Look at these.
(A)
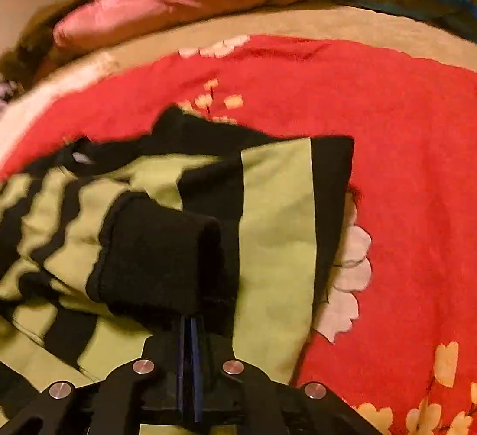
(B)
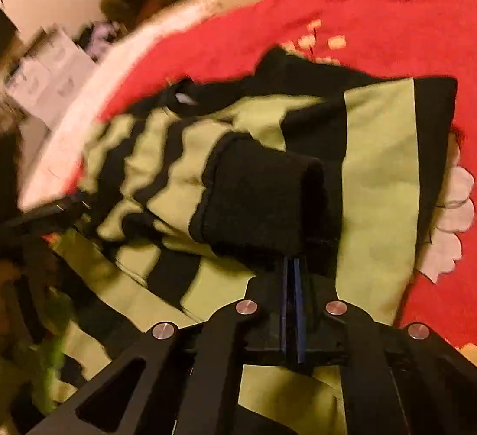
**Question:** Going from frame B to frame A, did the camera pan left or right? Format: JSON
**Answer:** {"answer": "right"}

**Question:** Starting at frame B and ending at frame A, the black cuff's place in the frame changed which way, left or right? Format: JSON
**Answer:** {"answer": "left"}

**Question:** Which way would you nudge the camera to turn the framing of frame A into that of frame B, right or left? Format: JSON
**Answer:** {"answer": "left"}

